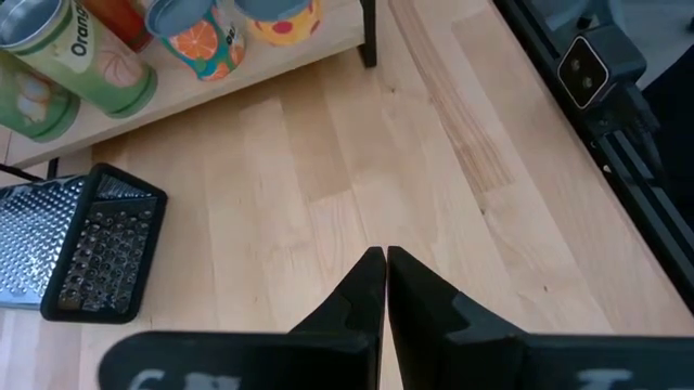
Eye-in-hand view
What distance separates the bench at (x=324, y=217) from the camera (m)?
0.310 m.

How far from the camera would you say the spot at pixel (x=338, y=129) is (m)?
0.339 m.

What distance separates the spot at pixel (x=158, y=91) from the camera (m)?
0.346 m.

Distance to the spot at pixel (x=183, y=295) exceeds distance to the spot at pixel (x=429, y=354) by how much (m)?
0.250 m.

